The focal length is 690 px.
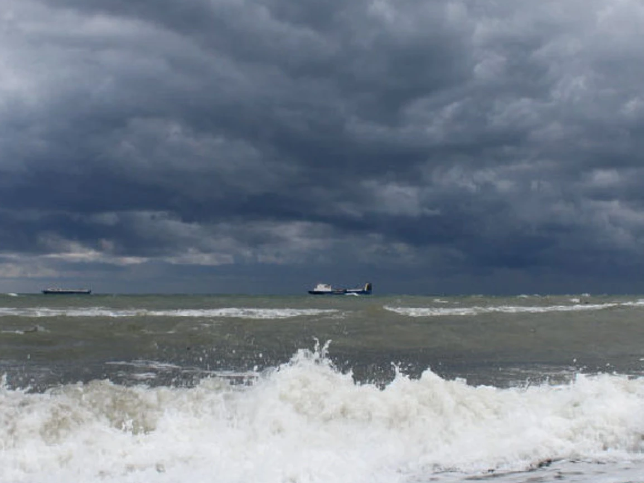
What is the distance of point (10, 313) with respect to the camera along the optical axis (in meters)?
39.7

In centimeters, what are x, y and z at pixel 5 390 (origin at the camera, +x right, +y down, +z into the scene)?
(-471, 223, 1044)

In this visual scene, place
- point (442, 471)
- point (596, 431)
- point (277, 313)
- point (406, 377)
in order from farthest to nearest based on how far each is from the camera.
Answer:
1. point (277, 313)
2. point (406, 377)
3. point (596, 431)
4. point (442, 471)

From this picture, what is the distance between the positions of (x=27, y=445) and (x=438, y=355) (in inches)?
506

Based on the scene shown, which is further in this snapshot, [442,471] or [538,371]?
[538,371]

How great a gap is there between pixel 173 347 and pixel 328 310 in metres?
26.3

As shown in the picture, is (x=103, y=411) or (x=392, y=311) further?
(x=392, y=311)

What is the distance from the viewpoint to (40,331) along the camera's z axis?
2592 centimetres

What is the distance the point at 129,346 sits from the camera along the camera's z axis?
2096 centimetres

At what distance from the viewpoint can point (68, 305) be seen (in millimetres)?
54873

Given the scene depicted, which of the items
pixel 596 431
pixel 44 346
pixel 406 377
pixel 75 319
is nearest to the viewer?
pixel 596 431

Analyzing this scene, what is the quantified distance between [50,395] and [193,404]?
7.14ft

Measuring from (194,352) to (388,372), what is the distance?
257 inches

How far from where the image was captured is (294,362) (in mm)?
15020

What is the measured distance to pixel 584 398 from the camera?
10.5m

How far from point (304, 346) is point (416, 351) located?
12.6 ft

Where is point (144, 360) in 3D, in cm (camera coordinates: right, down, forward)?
(-445, 301, 1750)

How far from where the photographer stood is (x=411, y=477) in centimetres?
755

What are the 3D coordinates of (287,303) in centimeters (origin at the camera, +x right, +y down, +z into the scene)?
(-346, 634, 6998)

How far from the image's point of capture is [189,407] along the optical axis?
9679 mm

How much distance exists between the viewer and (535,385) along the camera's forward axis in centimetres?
1352

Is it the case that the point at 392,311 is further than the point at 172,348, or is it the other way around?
the point at 392,311

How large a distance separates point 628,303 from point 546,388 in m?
52.0
